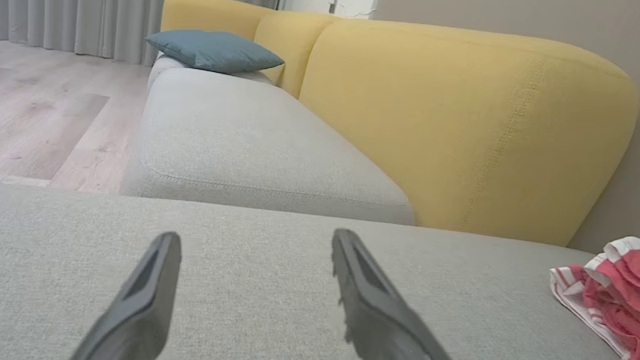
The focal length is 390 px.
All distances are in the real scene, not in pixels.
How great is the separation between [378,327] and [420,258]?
41.8 centimetres

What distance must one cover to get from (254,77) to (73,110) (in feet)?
3.001

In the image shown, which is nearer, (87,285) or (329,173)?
(87,285)

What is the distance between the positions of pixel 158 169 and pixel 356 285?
2.014ft

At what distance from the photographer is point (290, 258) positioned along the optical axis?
394 millimetres

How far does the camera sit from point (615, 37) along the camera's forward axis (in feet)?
2.990

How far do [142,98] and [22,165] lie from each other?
123.0 cm

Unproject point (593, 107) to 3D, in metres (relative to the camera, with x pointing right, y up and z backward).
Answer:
(0.461, 0.122, -0.748)

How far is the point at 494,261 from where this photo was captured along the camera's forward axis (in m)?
0.536

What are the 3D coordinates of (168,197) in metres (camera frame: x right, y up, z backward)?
(-0.248, -0.027, -0.615)

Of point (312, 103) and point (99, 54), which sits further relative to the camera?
point (99, 54)

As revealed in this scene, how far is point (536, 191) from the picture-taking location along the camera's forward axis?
78.5cm

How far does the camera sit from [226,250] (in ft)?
1.234

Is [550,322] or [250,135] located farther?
[250,135]

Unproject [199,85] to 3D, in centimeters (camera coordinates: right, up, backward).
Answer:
(-37.5, 29.7, -120.2)

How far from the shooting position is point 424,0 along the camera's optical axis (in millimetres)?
1582

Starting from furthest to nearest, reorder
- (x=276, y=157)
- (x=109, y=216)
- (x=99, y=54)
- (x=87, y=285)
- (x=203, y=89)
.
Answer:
1. (x=99, y=54)
2. (x=203, y=89)
3. (x=276, y=157)
4. (x=109, y=216)
5. (x=87, y=285)

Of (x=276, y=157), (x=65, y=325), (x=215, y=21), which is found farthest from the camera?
(x=215, y=21)

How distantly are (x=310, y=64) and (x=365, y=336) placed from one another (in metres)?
1.653

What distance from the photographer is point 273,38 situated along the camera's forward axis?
2213 mm

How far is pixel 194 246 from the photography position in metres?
0.367

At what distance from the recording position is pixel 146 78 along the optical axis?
9.247ft

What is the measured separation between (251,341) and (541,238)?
0.745 meters
